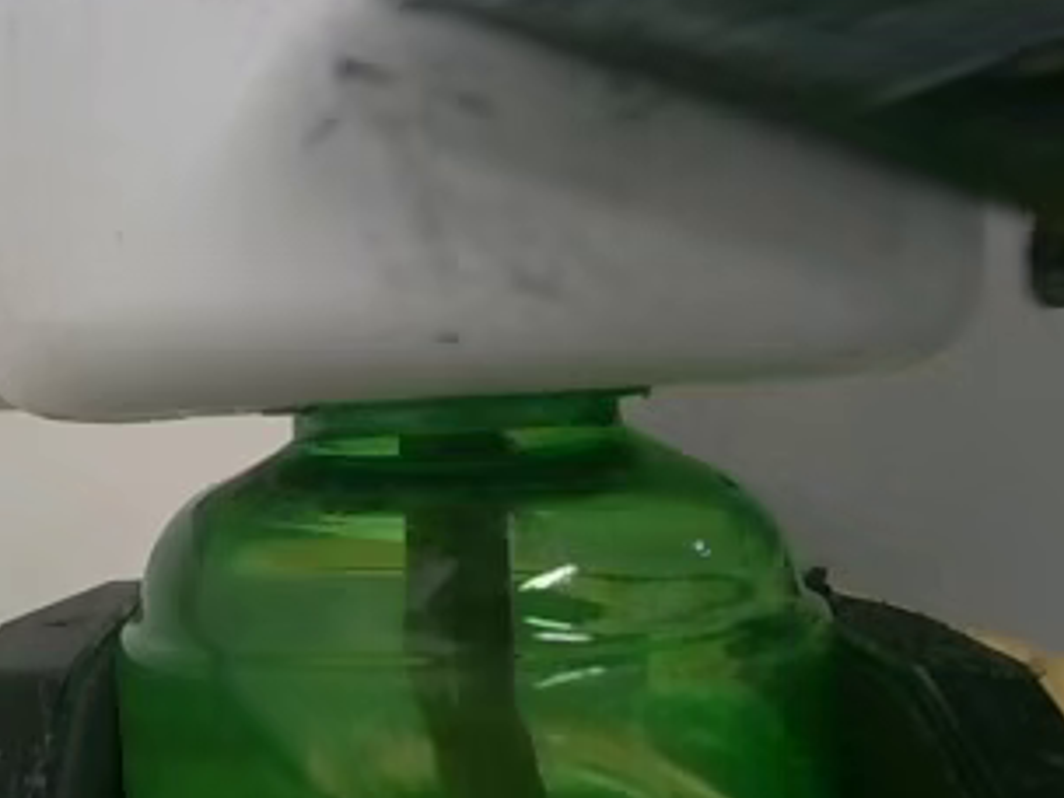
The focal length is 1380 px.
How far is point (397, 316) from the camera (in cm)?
5.8
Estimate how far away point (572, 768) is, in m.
0.07
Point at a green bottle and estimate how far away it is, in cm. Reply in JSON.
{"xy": [474, 670], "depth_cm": 6.7}
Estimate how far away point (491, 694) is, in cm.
6.7
